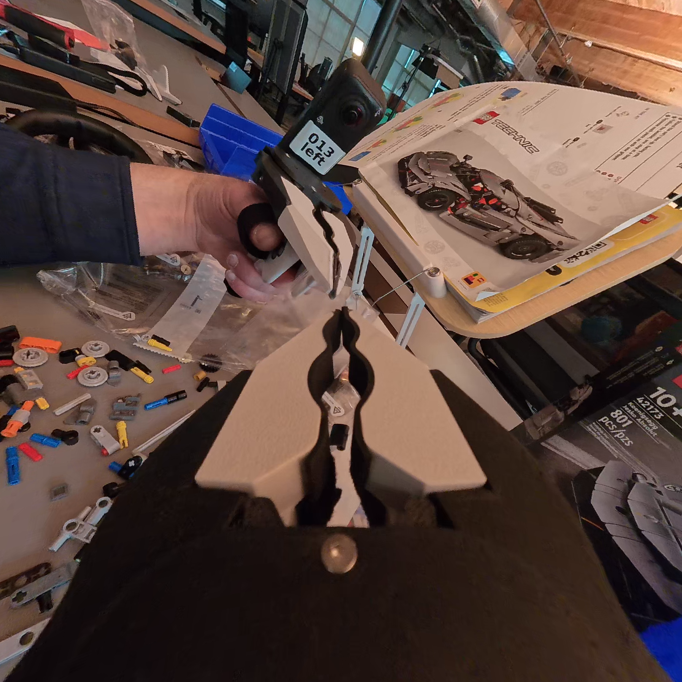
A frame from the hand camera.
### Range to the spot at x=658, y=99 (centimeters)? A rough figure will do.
I'd say 440 cm.

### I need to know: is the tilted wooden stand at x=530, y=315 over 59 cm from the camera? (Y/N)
N

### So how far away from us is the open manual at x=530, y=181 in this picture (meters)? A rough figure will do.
About 0.32 m from the camera.

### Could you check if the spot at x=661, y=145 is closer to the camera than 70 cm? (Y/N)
Y

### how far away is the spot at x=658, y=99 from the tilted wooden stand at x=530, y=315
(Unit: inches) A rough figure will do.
Roughly 274 in in a straight line.

